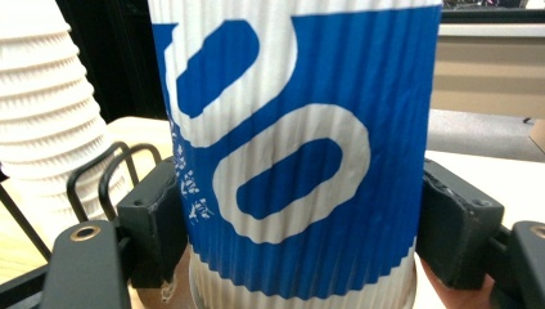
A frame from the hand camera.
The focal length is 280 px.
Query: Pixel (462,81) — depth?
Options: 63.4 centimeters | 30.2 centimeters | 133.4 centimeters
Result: 133.4 centimeters
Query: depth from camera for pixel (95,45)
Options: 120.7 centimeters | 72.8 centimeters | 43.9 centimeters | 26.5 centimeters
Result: 120.7 centimeters
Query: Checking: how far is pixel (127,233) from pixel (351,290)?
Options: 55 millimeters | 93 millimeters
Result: 55 millimeters
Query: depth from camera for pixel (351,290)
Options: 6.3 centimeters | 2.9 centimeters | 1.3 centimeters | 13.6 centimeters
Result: 6.3 centimeters
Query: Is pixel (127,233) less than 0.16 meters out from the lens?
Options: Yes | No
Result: Yes
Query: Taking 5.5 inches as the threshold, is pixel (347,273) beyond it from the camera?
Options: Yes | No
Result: No
